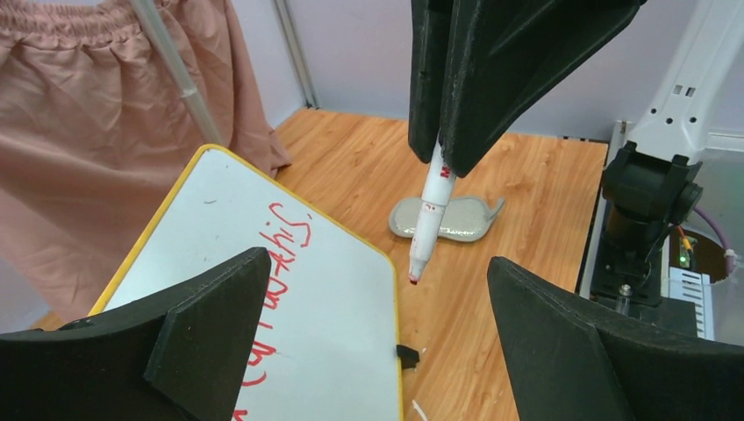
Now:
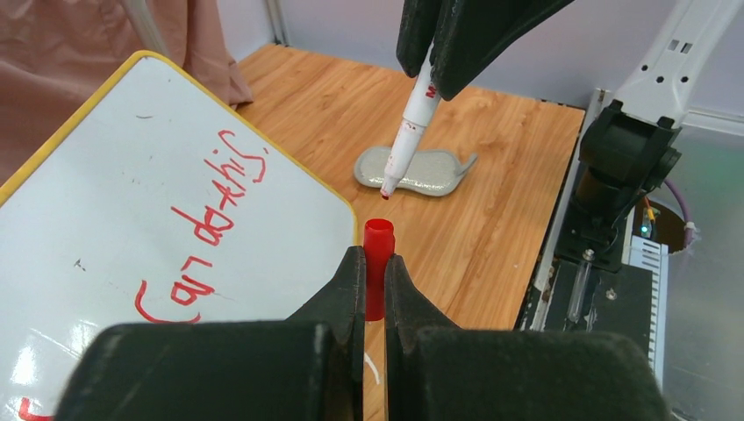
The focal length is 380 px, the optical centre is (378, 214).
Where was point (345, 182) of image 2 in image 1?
[381, 234]
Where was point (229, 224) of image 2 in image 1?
[284, 288]
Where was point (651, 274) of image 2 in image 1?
[693, 305]
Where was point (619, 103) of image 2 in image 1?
[633, 144]
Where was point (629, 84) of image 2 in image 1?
[641, 126]
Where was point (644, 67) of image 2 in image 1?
[653, 111]
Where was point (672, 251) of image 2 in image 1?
[714, 280]
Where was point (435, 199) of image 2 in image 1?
[468, 244]
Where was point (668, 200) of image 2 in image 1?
[704, 228]
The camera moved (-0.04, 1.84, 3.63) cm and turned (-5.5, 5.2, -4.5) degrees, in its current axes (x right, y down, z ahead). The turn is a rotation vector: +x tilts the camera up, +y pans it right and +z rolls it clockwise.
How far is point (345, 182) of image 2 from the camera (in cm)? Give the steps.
Same point in image 1: (381, 234)
Lens distortion: small
Corrected for the turn = (381, 234) rotated by (5.5, -5.2, 4.5) degrees = (346, 196)
Shift in y = 196 − 182 = 14 px
Pixels from centre = 196 − 214 = -18 px
Depth = (focal length × move down − pixels from centre × move ahead) / shift = (380 × 1.84 − (-18) × 3.63) / 14 = (699.2 − (-65.34)) / 14 = 764.54 / 14 = 54.6 cm
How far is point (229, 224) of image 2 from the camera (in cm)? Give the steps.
Same point in image 1: (284, 288)
Lens distortion: small
Corrected for the turn = (284, 288) rotated by (5.5, -5.2, 4.5) degrees = (244, 243)
Shift in y = 243 − 224 = 19 px
Pixels from centre = 243 − 214 = 29 px
Depth = (focal length × move down − pixels from centre × move ahead) / shift = (380 × 1.84 − 29 × 3.63) / 19 = (699.2 − 105.27) / 19 = 593.93 / 19 = 31.3 cm
